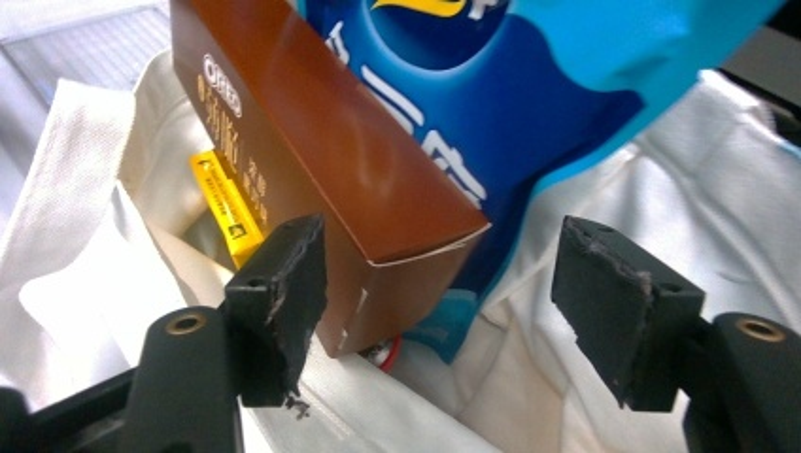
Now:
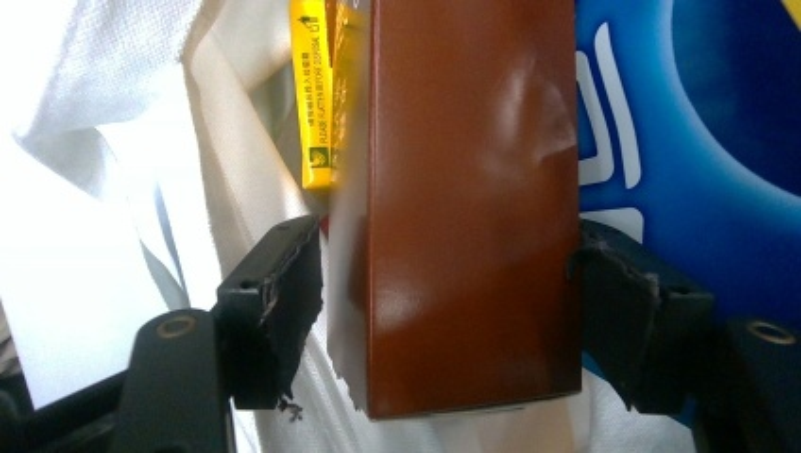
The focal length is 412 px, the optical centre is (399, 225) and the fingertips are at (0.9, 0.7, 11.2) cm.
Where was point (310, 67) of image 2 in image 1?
[214, 184]
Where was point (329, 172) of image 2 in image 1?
[249, 238]
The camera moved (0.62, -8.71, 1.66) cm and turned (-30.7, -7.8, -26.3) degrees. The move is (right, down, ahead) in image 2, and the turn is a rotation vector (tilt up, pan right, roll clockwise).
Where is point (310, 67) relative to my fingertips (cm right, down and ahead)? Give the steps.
Same point in image 1: (214, 184)
Lens distortion: small
Corrected for the turn = (214, 184) rotated by (30.7, 7.8, 26.3) degrees = (338, -154)
Disparity in y = -154 - 67 = -221 px
Pixels from centre = -154 - 225 = -379 px
Depth = (focal length * move down - pixels from centre * move ahead) / disparity = (412 * (-8.71) - (-379) * 1.66) / (-221) = (-3588.52 - (-629.14)) / (-221) = -2959.38 / (-221) = 13.4 cm
Right of the camera = (x - centre x) * depth / focal length = (310 - 399) * 13.4 / 412 = -2.9 cm
Down from the camera = (y - centre y) * depth / focal length = (67 - 225) * 13.4 / 412 = -5.1 cm
Offset = (right, down, depth) - fingertips = (-2.9, -5.1, 13.4) - (0.9, 0.7, 11.2) = (-3.8, -5.8, 2.2) cm
If I closed now, would that point be between the fingertips? no
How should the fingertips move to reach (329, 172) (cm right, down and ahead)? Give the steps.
Same point in image 1: (249, 238)
Lens distortion: small
Corrected for the turn = (249, 238) rotated by (30.7, 7.8, 26.3) degrees = (355, -60)
Disparity in y = -60 - 172 = -232 px
Pixels from centre = -60 - 225 = -285 px
Depth = (focal length * move down - pixels from centre * move ahead) / disparity = (412 * (-8.71) - (-285) * 1.66) / (-232) = (-3588.52 - (-473.1)) / (-232) = -3115.42 / (-232) = 13.4 cm
Right of the camera = (x - centre x) * depth / focal length = (329 - 399) * 13.4 / 412 = -2.3 cm
Down from the camera = (y - centre y) * depth / focal length = (172 - 225) * 13.4 / 412 = -1.7 cm
Offset = (right, down, depth) - fingertips = (-2.3, -1.7, 13.4) - (0.9, 0.7, 11.2) = (-3.2, -2.4, 2.2) cm
If I closed now, would that point be between the fingertips? no
